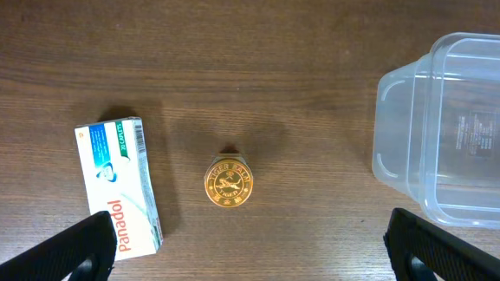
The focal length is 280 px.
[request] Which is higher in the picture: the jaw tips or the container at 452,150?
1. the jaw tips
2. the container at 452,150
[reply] 2
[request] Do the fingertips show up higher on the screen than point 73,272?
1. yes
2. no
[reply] 1
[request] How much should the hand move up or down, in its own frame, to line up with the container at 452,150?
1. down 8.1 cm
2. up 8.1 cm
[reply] 1
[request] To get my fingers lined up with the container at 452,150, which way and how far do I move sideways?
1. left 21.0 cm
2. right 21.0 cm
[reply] 2
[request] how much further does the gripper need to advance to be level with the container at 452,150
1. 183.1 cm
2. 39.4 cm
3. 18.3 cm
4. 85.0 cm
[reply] 3
